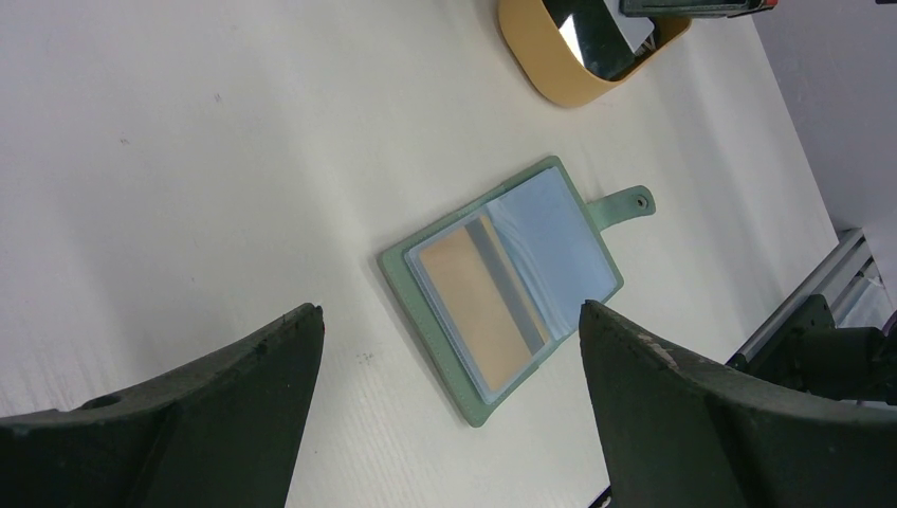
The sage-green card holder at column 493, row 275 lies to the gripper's right.
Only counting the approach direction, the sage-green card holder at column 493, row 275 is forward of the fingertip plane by 7.6 centimeters.
